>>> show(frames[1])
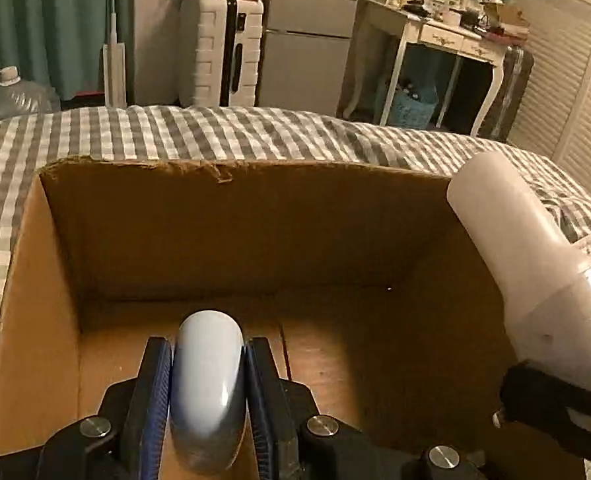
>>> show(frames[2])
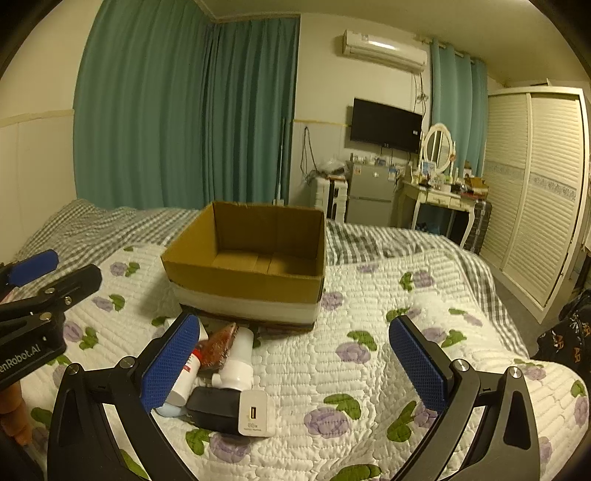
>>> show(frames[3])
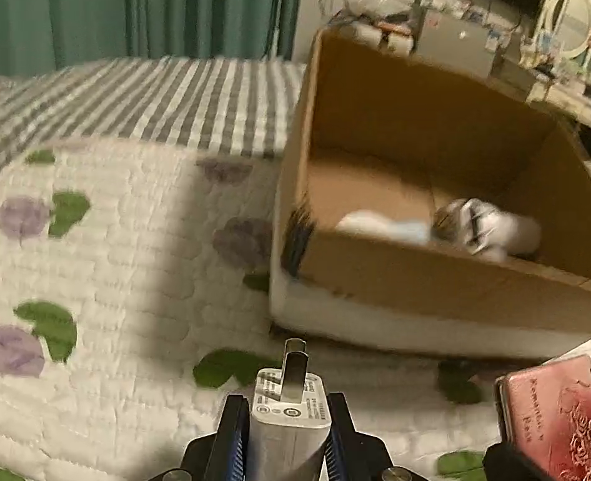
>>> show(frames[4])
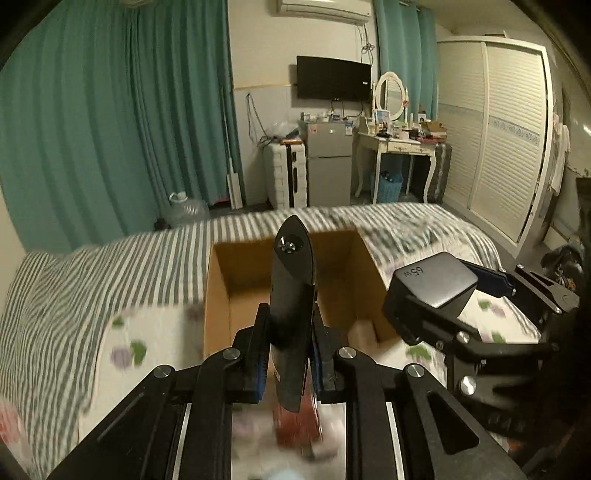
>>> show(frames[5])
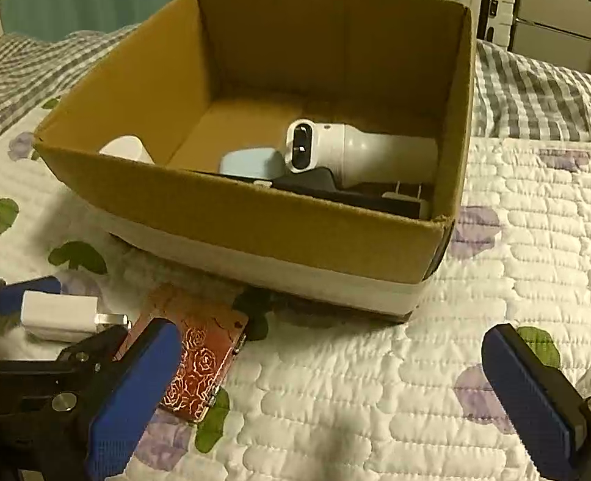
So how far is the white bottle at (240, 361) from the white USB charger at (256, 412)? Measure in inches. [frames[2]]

3.1 inches

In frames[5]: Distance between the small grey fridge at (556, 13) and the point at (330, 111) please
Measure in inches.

64.3 inches

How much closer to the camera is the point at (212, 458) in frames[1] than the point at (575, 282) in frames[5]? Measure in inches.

3.7 inches

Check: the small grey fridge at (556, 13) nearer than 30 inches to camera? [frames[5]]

Nope

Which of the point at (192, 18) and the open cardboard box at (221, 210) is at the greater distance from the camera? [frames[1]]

The point at (192, 18)

